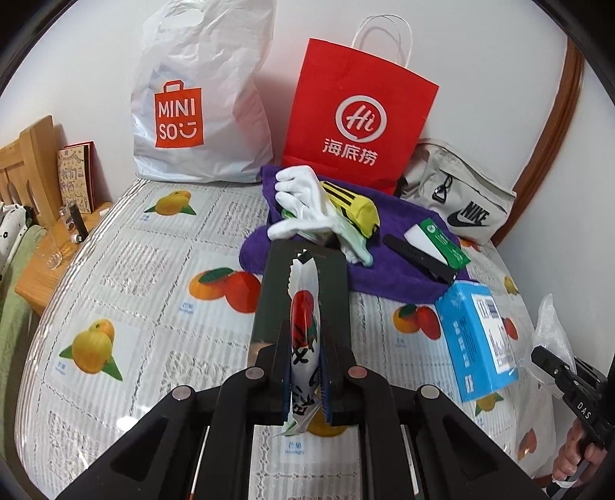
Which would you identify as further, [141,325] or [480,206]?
[480,206]

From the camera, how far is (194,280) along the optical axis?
244 mm

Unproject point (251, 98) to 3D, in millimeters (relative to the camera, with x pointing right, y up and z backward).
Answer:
(-75, 244, -271)

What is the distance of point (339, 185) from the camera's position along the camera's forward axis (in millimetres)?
396

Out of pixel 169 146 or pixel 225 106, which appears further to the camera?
pixel 169 146

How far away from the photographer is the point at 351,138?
1.150 ft

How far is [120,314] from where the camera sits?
0.625 feet

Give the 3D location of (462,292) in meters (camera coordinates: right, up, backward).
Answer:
(0.206, -0.033, -0.255)

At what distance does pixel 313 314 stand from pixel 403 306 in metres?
0.230

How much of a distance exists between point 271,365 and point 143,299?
0.207 m

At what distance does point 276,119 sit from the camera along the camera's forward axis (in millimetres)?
418

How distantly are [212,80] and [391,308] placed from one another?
376mm

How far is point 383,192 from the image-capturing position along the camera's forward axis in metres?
0.412

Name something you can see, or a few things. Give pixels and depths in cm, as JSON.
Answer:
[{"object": "glossy tablecloth", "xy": [162, 265], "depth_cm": 24.4}]

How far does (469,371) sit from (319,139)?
412 millimetres

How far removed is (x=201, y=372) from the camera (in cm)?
18.5

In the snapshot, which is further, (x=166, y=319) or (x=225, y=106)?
(x=225, y=106)

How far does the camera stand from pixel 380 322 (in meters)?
0.269
